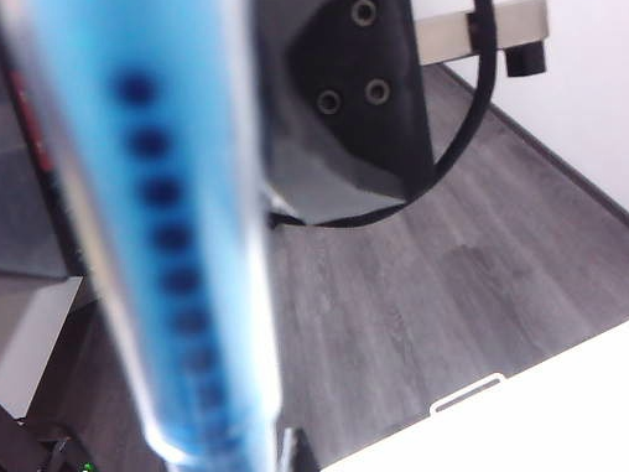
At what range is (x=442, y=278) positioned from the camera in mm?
1842

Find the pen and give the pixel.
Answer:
(175, 238)

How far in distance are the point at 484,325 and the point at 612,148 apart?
1.926ft

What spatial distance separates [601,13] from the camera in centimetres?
128.6

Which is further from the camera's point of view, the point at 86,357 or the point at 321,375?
the point at 86,357

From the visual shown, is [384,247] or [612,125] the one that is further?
[384,247]

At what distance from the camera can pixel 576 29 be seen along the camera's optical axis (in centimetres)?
142.4

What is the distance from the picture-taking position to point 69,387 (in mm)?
2542

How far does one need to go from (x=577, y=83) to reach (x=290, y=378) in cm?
123.1

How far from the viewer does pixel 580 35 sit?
55.86 inches

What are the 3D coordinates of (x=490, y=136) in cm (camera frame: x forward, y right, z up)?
(233.8, 73.3, 41.2)

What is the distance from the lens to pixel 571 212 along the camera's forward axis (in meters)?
1.77

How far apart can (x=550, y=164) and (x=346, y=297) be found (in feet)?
2.85

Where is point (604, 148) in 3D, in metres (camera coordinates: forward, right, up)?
(1.550, 0.796, 0.241)

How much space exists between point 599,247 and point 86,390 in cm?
208.5

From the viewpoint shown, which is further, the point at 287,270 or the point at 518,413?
the point at 287,270

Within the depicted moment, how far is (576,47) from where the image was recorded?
146.5 cm

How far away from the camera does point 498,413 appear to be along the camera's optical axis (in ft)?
1.89
